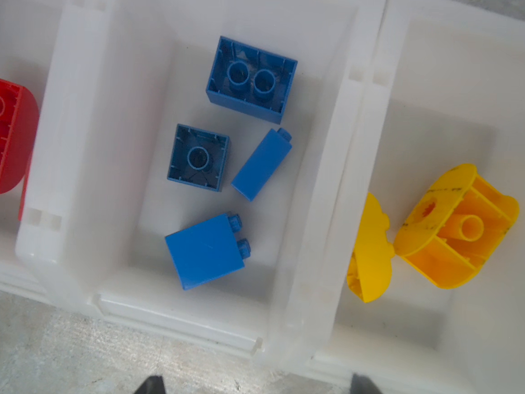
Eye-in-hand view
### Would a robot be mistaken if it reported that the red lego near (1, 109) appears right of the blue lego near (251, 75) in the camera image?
yes

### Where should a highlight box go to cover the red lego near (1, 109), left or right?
left

